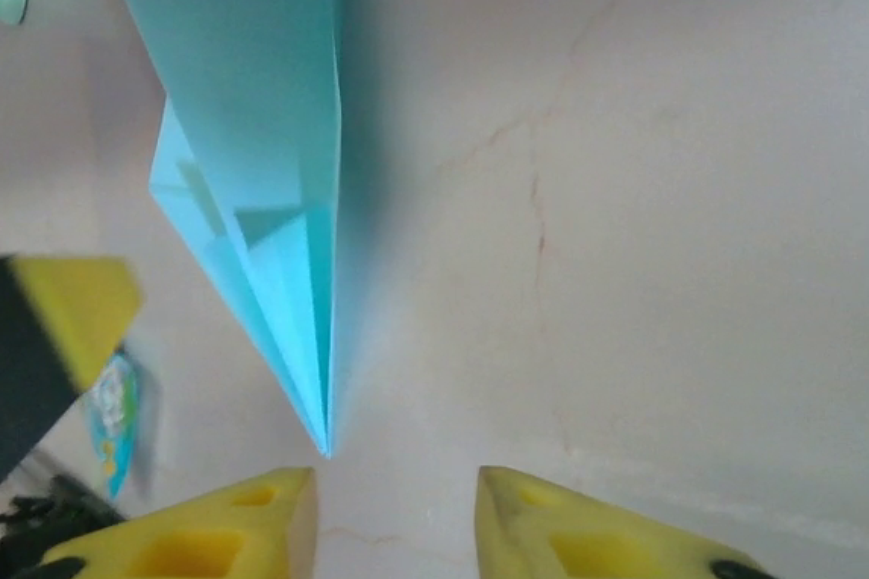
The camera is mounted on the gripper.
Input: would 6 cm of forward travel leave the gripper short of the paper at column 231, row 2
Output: yes
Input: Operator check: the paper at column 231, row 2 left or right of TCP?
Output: left
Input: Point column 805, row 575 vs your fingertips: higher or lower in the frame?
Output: lower
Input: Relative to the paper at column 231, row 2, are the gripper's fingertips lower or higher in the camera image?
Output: lower
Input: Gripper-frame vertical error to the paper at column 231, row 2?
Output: 6.7 cm up
